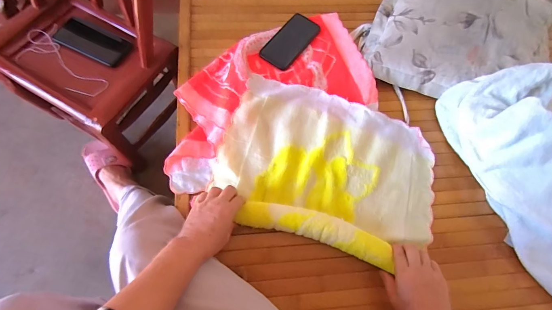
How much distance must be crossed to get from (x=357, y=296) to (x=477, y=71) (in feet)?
1.683

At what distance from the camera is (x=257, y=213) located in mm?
507

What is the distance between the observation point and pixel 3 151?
84.8 centimetres

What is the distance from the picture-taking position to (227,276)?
426mm

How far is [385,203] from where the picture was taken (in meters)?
0.569

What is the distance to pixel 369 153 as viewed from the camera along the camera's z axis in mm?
594

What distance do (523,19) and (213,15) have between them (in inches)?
27.10

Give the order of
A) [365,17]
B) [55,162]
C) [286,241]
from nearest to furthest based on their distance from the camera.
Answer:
[286,241] < [365,17] < [55,162]

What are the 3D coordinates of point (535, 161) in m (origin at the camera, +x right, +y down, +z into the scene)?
(0.457, 0.011, 0.526)

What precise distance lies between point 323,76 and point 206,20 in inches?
12.31

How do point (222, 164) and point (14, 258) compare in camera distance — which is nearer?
point (222, 164)

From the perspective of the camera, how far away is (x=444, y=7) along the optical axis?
635 mm

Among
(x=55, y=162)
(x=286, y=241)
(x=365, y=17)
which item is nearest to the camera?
(x=286, y=241)

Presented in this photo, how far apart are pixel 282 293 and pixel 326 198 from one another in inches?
7.19

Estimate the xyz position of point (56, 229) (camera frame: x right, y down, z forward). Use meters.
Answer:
(-0.599, 0.202, 0.798)

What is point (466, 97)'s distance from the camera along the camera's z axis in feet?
1.933

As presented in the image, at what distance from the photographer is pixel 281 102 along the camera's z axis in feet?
1.965

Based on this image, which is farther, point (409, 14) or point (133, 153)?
point (133, 153)

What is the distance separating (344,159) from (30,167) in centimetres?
89.4

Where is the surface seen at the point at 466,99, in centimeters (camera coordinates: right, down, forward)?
(37.9, -11.1, 58.6)

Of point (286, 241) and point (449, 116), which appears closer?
point (286, 241)

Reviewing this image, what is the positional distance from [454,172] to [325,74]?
0.346 metres

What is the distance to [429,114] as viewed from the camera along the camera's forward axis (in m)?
0.655
